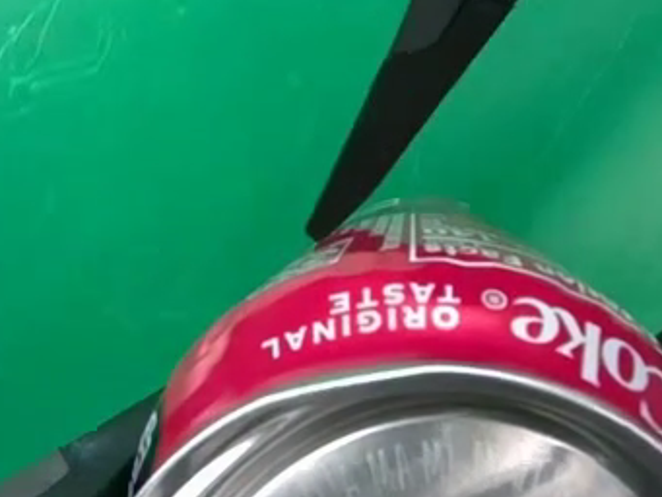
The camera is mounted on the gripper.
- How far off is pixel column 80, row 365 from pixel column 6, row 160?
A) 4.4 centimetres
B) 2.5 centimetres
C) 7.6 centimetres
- C
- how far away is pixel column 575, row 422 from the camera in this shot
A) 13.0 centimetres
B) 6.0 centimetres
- B
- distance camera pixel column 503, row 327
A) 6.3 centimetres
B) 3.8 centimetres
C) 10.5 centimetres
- A
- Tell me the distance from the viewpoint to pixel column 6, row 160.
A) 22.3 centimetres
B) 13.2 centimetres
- A
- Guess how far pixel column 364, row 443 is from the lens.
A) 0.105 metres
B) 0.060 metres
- B
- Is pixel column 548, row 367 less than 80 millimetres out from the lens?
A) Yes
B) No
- A
